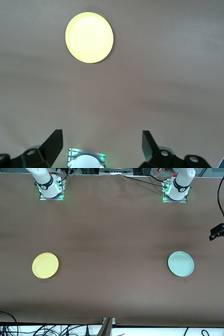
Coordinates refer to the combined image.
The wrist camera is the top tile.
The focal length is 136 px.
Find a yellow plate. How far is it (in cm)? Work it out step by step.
Position in the image: (89, 37)
Edge pixels: (89, 12), (89, 63)
Size in the image = 63 - 12 = 51 px
Physical size ≈ 18.7 cm
Distance from the camera = focal length * physical size / size in the image = 136 * 18.7 / 51 = 49.9 cm
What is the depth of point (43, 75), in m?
0.589
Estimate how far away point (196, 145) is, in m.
0.655
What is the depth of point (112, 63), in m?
0.557
